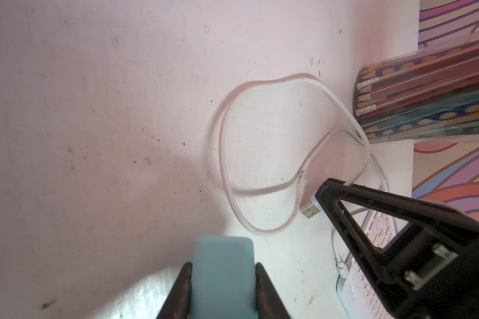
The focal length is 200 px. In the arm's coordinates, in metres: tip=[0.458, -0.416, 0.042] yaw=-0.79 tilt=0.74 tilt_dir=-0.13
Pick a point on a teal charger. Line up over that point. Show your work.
Teal charger: at (223, 310)
Spot straight below the gripper: (219, 274)
Offset right in the image ≈ -0.009 m, ignoring height (the point only appears right of the landing spot because of the viewpoint)
Offset up in the image ≈ -0.004 m
Image right, in the arm's axes = (cos(yaw), sin(yaw)) = (cos(-0.79), sin(-0.79)) = (0.704, -0.710)
Image up, in the arm's axes = (-sin(yaw), cos(yaw)) = (0.710, 0.704)
Move = offset right × image right + offset up × image up = -0.009 × (0.704, -0.710) + (-0.004) × (0.710, 0.704) = (-0.009, 0.004) m
Target = tip + move = (0.458, -0.416) + (-0.009, 0.004) = (0.449, -0.412) m
Distance to move = √((-0.009)² + 0.004²) = 0.010 m
Lined up already (within 0.02 m)? 0.010 < 0.02, so yes
